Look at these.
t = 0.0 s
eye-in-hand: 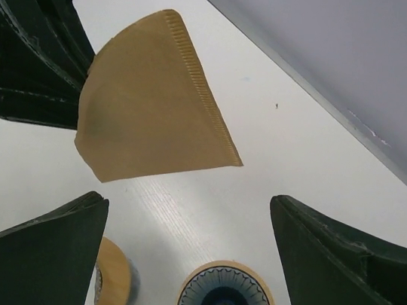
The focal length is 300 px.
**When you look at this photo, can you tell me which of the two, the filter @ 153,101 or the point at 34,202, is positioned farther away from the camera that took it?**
the point at 34,202

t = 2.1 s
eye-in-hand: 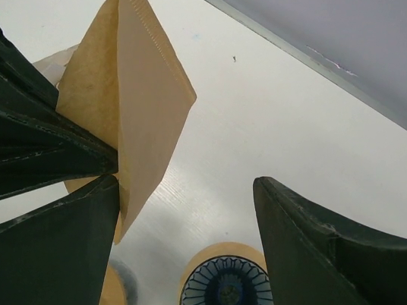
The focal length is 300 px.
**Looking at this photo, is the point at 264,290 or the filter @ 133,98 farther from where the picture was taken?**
the point at 264,290

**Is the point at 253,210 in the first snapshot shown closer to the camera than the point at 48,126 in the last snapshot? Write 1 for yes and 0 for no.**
0

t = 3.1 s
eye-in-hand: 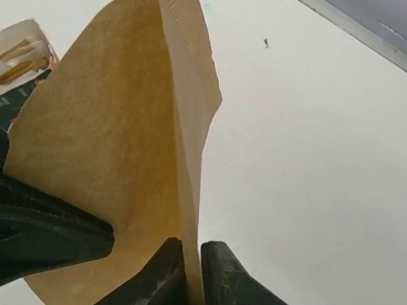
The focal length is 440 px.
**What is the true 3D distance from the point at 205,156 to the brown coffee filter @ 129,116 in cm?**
about 33.5 centimetres

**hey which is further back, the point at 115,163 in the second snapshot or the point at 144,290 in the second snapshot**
the point at 144,290 in the second snapshot

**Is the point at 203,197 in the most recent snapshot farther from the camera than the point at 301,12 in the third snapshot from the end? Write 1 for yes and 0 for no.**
0

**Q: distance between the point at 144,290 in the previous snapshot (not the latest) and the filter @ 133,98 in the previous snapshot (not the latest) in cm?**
about 37.1 centimetres

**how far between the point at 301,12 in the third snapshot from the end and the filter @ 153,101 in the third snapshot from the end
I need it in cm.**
about 49.0 centimetres

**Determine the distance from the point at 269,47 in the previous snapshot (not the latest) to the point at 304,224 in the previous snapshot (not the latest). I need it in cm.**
about 50.9 centimetres

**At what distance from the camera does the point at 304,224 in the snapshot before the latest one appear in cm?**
about 8.6 centimetres

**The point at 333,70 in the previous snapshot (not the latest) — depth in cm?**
about 53.0 centimetres

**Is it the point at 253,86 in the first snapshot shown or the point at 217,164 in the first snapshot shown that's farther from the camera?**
the point at 253,86 in the first snapshot shown

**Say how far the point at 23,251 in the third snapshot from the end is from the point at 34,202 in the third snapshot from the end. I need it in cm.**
about 47.9 centimetres

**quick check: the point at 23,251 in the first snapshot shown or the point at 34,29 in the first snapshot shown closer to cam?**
the point at 23,251 in the first snapshot shown

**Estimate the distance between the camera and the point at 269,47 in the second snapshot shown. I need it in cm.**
about 53.9 centimetres

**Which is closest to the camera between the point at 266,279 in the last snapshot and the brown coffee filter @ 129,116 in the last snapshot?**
the brown coffee filter @ 129,116 in the last snapshot

